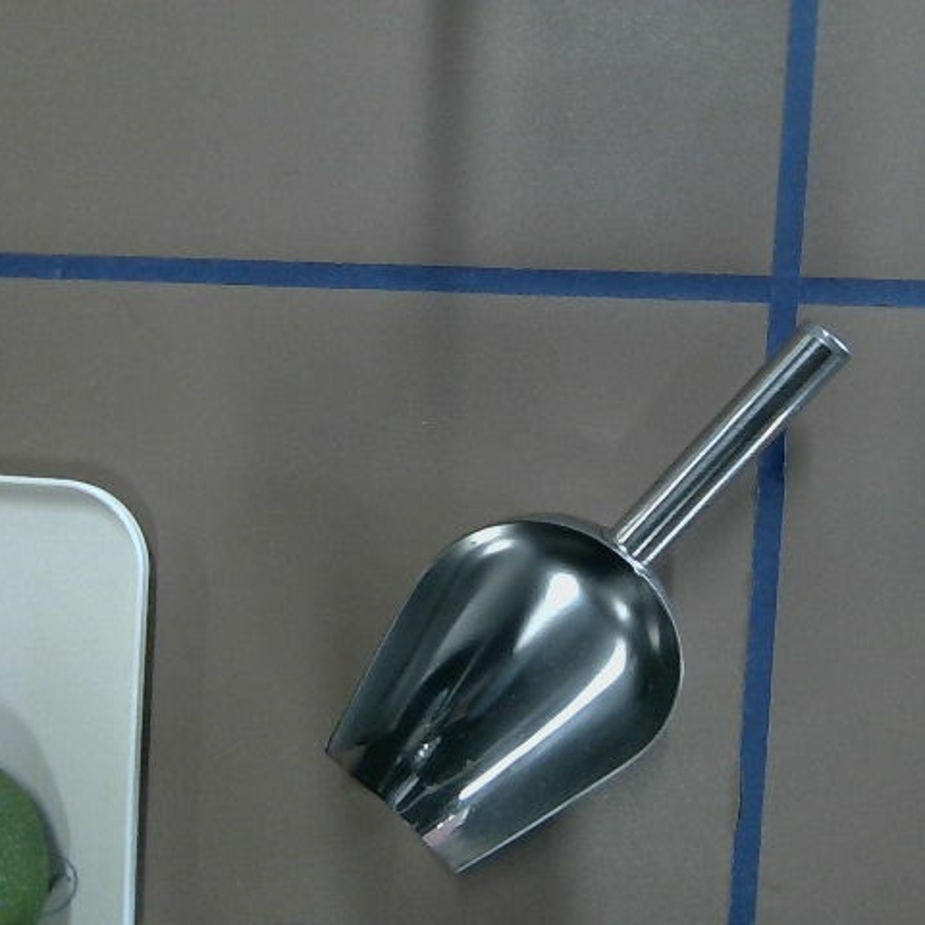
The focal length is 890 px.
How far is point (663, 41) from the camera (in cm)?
33.3
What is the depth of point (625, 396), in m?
0.34
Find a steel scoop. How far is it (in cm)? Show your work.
Pixel: (527, 669)
Opposite edges: (396, 808), (835, 338)
Size in the image = sqrt((835 - 396)^2 + (808 - 338)^2) = 643 px
Physical size ≈ 23.1 cm
Depth = focal length * physical size / size in the image = 890 * 23.1 / 643 = 32.0 cm
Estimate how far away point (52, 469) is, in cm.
36.9
